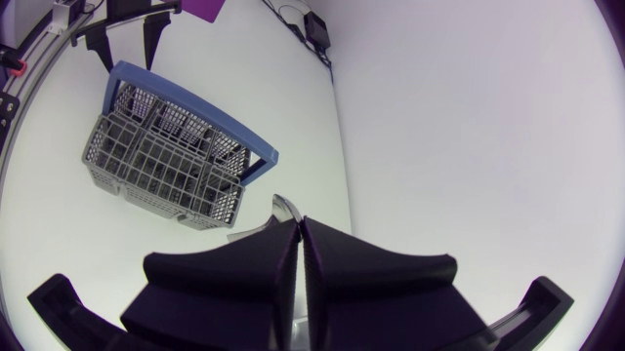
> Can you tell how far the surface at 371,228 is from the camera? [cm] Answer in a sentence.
The estimated depth of the surface at 371,228 from the camera is 63.5 centimeters.
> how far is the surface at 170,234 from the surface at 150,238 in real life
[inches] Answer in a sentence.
The distance separating the surface at 150,238 and the surface at 170,234 is roughly 1.4 inches.
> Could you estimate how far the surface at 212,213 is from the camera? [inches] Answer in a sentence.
The range from the camera to the surface at 212,213 is 10.9 inches.
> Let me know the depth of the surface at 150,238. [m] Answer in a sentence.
In camera coordinates, the surface at 150,238 has a depth of 0.277 meters.
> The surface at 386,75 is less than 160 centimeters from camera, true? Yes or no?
yes
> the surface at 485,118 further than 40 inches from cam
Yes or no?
no
